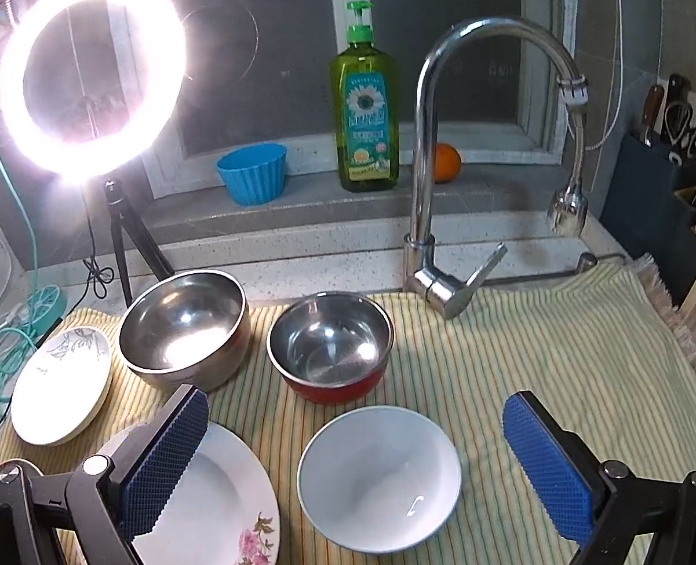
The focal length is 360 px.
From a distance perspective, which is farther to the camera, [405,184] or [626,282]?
[405,184]

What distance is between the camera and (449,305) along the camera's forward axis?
0.36 meters

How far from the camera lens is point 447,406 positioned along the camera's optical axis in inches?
11.86

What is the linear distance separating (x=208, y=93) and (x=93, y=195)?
256mm

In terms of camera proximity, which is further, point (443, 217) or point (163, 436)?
point (443, 217)

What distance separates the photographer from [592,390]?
285mm

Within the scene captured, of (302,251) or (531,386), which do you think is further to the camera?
(302,251)

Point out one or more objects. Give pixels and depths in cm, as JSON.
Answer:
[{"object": "white bowl", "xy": [379, 479], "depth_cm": 24.3}, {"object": "green soap bottle", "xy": [363, 114], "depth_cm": 43.9}, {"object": "blue cup", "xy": [253, 173], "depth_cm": 47.8}, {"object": "orange", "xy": [447, 162], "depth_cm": 49.7}, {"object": "yellow striped cloth", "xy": [554, 363], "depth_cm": 31.7}]

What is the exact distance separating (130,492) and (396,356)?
1.009 feet

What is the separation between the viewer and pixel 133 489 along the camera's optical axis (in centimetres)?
6.0

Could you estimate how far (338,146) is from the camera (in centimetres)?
48.5

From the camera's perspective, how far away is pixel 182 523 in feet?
0.72

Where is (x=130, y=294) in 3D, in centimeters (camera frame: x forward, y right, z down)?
(48.5, -33.8, 1.7)

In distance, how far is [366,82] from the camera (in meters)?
0.41

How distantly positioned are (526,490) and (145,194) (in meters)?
0.69

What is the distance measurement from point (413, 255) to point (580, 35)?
0.50 metres

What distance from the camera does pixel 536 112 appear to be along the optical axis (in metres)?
0.57

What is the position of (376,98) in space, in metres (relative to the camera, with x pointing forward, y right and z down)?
(0.425, 0.037, -0.242)
